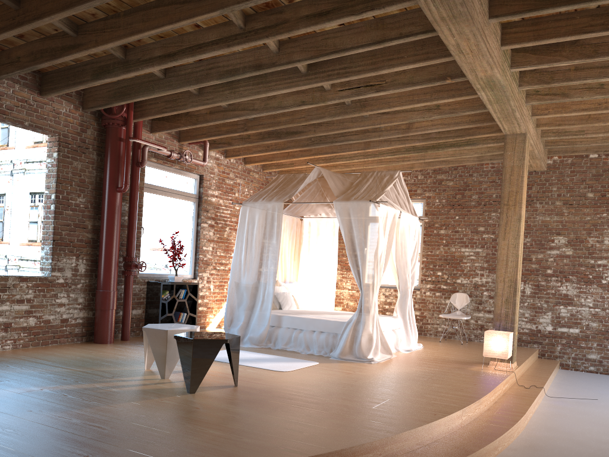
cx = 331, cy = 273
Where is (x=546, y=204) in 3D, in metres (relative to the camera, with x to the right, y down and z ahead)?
(3.79, -1.21, 9.23)

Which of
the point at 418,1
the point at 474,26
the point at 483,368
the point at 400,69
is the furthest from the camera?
the point at 483,368

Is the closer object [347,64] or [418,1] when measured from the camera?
[418,1]

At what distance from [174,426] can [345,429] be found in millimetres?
1220

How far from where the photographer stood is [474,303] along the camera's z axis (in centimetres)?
976

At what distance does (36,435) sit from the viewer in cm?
334

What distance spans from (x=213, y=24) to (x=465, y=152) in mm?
5433

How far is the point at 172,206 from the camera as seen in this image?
8566mm

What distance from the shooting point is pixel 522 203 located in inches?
272

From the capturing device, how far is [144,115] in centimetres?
722

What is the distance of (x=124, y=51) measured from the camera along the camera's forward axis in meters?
5.70

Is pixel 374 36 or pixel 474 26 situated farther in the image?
pixel 374 36

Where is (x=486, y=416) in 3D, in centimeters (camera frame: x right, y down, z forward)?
(152, 138, 508)

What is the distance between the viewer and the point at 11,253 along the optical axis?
80.7 feet

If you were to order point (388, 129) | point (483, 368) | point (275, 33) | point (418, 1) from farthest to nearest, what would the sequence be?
point (388, 129) > point (483, 368) > point (275, 33) > point (418, 1)

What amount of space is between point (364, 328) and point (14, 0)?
5.04m

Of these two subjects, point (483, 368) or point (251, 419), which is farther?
point (483, 368)

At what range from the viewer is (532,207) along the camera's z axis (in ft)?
30.6

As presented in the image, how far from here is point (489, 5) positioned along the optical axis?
14.8ft

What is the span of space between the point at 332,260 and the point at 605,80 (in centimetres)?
496

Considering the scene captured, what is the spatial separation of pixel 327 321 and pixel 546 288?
4.31 metres

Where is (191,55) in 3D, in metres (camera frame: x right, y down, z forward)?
(-1.42, -2.20, 5.29)

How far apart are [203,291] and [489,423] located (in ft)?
19.2
